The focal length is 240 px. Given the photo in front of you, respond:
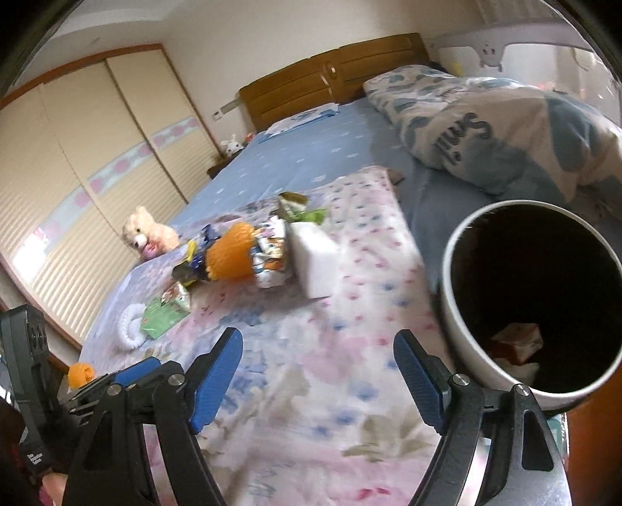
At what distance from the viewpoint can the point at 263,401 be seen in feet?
0.560

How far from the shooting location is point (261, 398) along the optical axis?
0.173 meters

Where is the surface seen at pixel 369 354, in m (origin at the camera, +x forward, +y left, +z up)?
(0.168, -0.040, -0.065)

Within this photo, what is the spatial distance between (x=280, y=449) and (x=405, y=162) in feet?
2.046

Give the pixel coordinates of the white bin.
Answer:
(463, 311)

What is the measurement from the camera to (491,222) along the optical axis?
195 millimetres

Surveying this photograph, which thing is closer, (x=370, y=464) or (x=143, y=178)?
(x=370, y=464)

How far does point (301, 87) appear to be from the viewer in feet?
5.626

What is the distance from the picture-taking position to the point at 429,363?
0.268ft

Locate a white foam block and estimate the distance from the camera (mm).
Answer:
(315,261), 197 mm

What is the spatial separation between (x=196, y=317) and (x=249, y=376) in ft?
0.471

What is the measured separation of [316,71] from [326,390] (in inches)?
90.84

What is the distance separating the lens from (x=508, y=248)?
0.660 ft

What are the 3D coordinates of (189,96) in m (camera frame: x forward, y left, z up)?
(1.860, 1.392, 1.872)

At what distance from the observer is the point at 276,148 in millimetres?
1284

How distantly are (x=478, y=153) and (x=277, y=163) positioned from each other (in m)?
0.891

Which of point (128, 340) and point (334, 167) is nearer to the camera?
point (128, 340)

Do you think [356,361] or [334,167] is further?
[334,167]

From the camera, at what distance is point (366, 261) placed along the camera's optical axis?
240 millimetres
